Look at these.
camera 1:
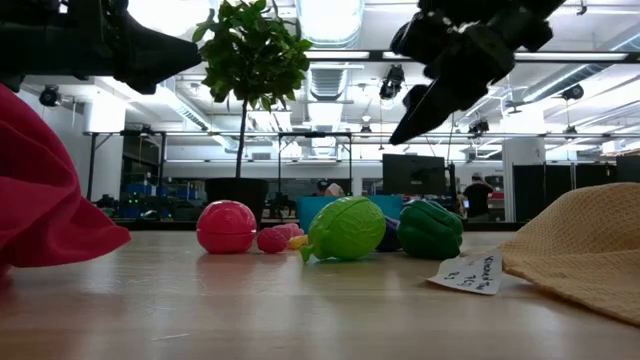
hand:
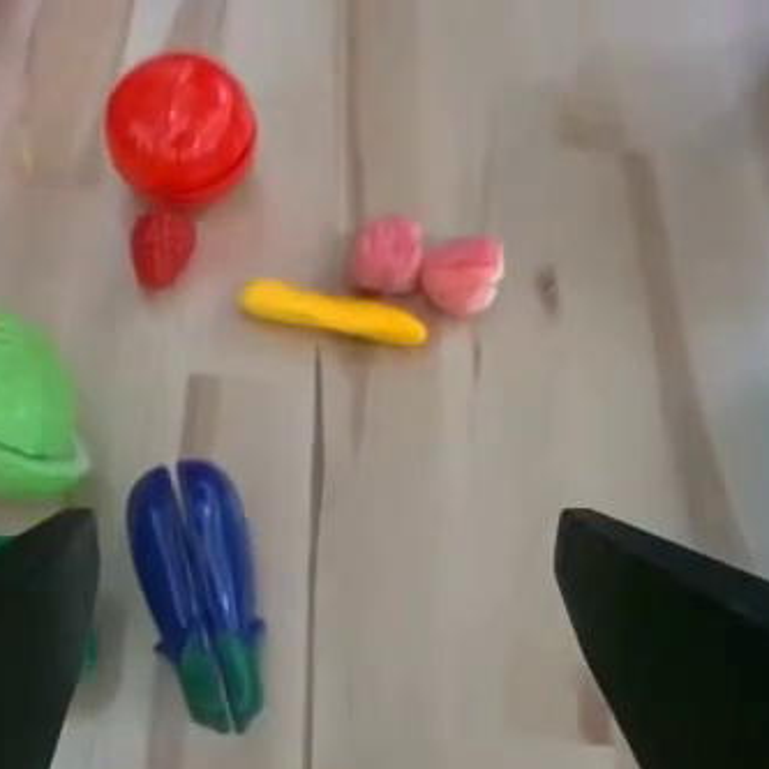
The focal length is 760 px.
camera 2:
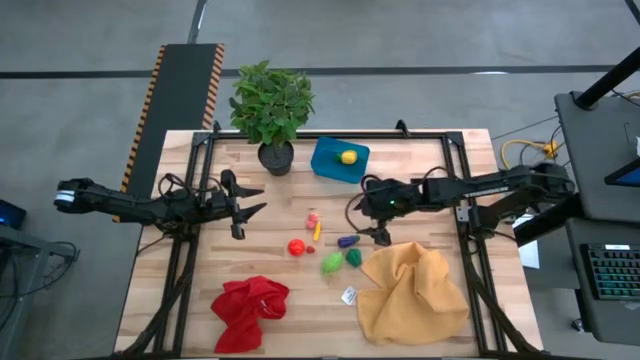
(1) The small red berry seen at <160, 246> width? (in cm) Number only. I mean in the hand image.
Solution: 2
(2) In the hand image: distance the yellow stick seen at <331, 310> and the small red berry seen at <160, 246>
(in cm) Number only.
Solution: 6
